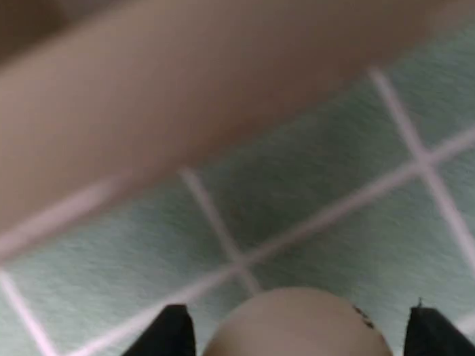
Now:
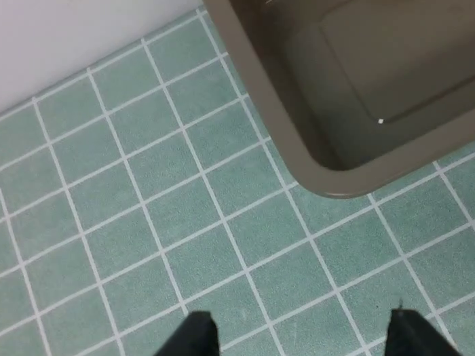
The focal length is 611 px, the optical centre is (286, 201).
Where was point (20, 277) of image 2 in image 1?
out of view
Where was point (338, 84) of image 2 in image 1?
out of view
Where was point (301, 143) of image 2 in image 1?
out of view
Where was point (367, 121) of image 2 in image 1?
out of view
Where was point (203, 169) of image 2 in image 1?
out of view
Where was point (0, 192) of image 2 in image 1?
out of view
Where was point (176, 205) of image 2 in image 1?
out of view
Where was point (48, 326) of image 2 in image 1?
out of view
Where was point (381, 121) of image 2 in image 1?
out of view
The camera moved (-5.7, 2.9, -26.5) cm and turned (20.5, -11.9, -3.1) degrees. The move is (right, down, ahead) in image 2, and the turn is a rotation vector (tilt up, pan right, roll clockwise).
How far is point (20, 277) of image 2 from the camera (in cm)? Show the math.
Same point in image 1: out of view, so can't triangulate
Depth by eye: about 43.1 cm
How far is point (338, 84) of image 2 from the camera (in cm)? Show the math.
Same point in image 1: out of view, so can't triangulate
Depth by eye: about 42.1 cm
